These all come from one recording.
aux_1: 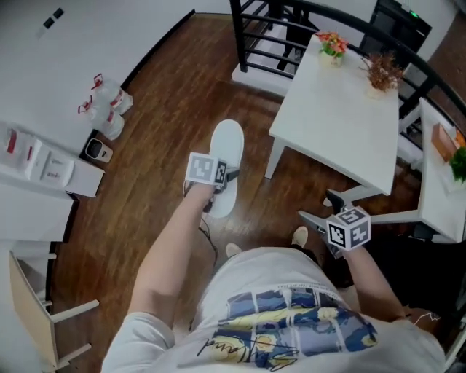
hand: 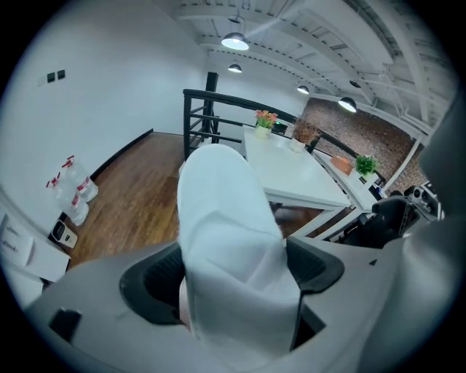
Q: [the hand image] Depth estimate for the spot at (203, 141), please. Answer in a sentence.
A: Looking through the camera, the spot at (203, 141) is about 1913 millimeters away.
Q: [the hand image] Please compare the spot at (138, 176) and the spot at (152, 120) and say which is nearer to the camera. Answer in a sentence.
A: Out of the spot at (138, 176) and the spot at (152, 120), closest to the camera is the spot at (138, 176).
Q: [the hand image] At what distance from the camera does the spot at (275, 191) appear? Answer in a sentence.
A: Relative to the camera, the spot at (275, 191) sits at a depth of 384 millimeters.
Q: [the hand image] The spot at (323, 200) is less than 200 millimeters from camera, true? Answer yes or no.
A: no
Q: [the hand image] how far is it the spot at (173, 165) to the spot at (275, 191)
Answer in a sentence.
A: The spot at (275, 191) lies at a distance from the spot at (173, 165) of about 1542 millimeters.
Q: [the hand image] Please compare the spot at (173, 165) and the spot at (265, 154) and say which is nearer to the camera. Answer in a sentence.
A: Looking at the spot at (173, 165) and the spot at (265, 154), the camera sits closer to the spot at (265, 154).
